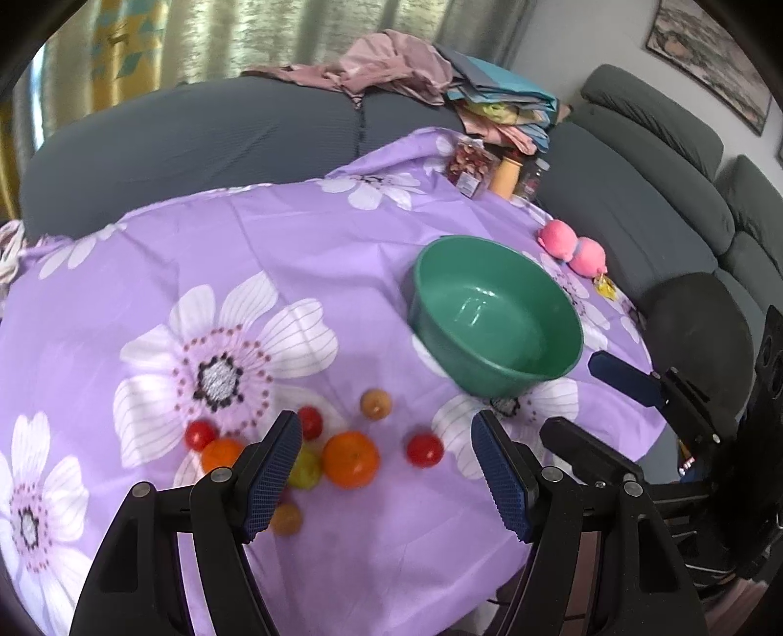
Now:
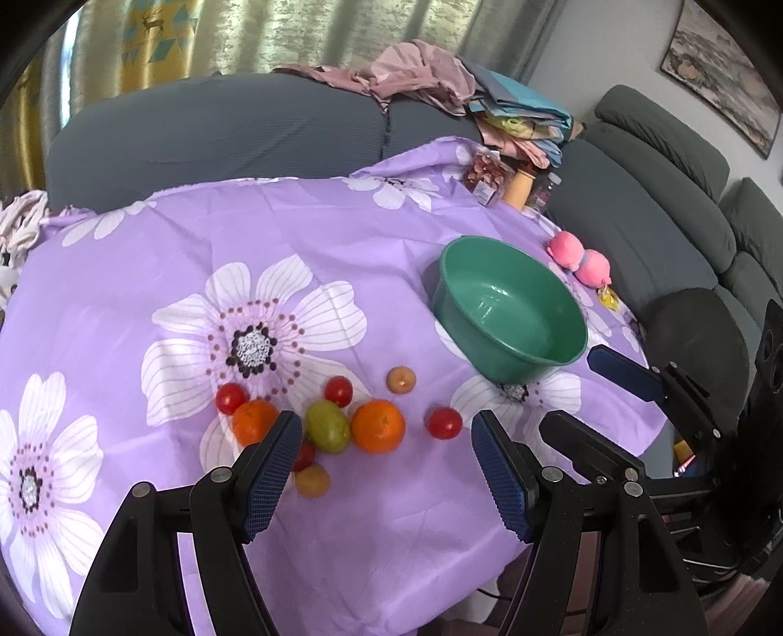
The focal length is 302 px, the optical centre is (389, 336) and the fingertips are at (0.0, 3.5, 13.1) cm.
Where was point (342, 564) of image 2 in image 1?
[321, 601]
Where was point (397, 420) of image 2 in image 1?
[372, 449]
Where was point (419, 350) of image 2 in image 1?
[396, 369]
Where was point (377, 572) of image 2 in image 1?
[356, 609]
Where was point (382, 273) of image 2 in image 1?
[354, 284]
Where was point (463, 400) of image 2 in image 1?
[445, 422]
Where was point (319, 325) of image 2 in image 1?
[286, 350]
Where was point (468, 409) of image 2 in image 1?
[451, 432]
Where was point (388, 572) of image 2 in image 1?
[367, 609]
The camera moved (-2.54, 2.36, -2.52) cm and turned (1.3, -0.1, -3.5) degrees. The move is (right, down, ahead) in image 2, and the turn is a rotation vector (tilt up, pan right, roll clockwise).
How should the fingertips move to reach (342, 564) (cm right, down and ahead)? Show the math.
Match in image 1: (321, 601)
Lens distortion: too large to triangulate
Depth by eye ≈ 16.6 cm
Right of the camera ≈ -3.4 cm
Down from the camera ≈ 16.1 cm
From the fingertips = (right, down, depth) - fingertips = (-3.4, 16.1, 16.6) - (0.0, 3.5, 13.1) = (-3.4, 12.6, 3.5) cm
Between the fingers? no
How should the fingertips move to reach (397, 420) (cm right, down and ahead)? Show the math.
Match in image 1: (372, 449)
Lens distortion: too large to triangulate
Depth by eye ≈ 23.2 cm
Right of the camera = (x - centre x) * depth / focal length = (397 - 389) * 23.2 / 302 = 0.6 cm
Down from the camera = (y - centre y) * depth / focal length = (420 - 336) * 23.2 / 302 = 6.5 cm
From the fingertips = (right, down, depth) - fingertips = (0.6, 6.5, 23.2) - (0.0, 3.5, 13.1) = (0.6, 3.0, 10.1) cm
Between the fingers? no
